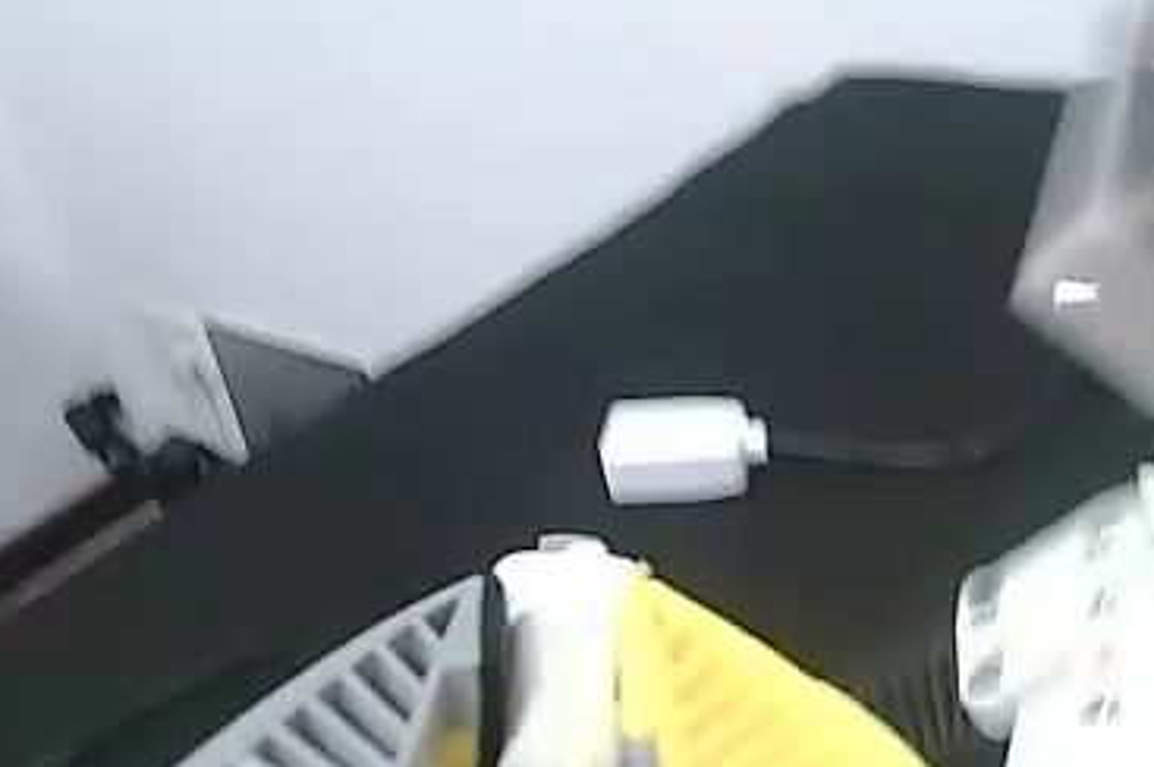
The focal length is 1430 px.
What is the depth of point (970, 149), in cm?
64.9
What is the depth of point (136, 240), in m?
1.593
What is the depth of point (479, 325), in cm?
60.0
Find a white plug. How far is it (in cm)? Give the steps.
Position in the image: (674, 451)
Edges: (602, 453), (765, 445)
Size in the image = sqrt((765 - 602)^2 + (453 - 445)^2) = 163 px
Real size ≈ 5.6 cm
Depth = focal length * real size / size in the image = 1430 * 5.6 / 163 = 49.1 cm
